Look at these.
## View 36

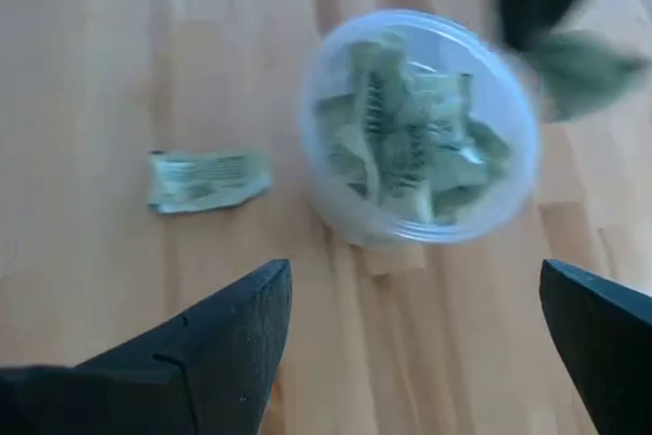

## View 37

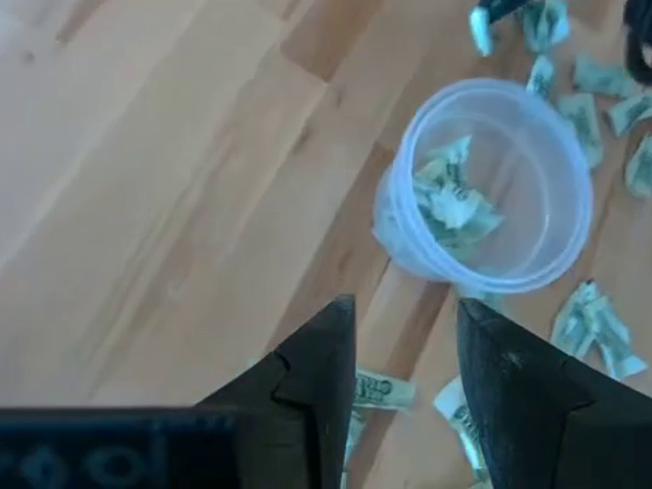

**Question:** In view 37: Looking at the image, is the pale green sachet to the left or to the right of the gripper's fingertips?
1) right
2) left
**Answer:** 1

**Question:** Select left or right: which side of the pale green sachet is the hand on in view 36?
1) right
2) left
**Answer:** 1

